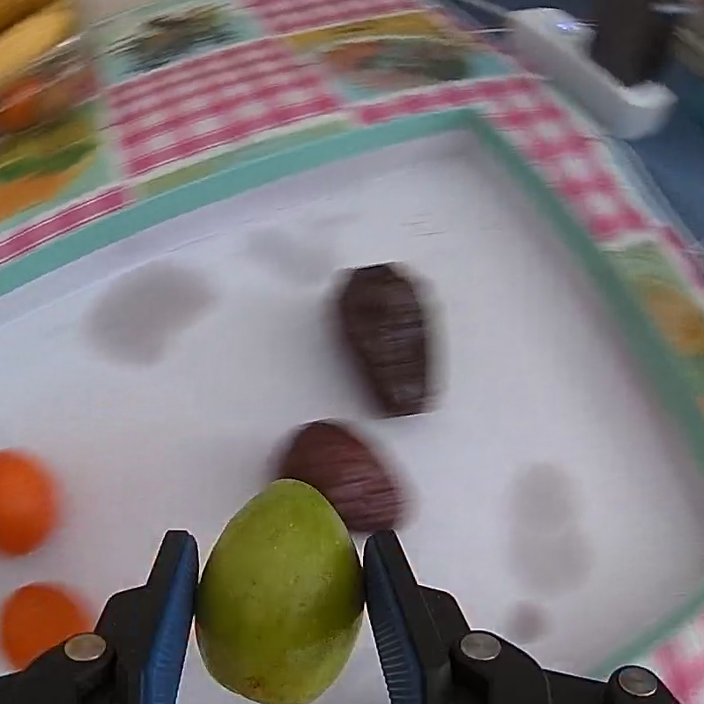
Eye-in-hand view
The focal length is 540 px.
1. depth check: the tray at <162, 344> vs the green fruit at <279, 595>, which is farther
tray
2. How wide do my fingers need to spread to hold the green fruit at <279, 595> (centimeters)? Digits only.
3.6
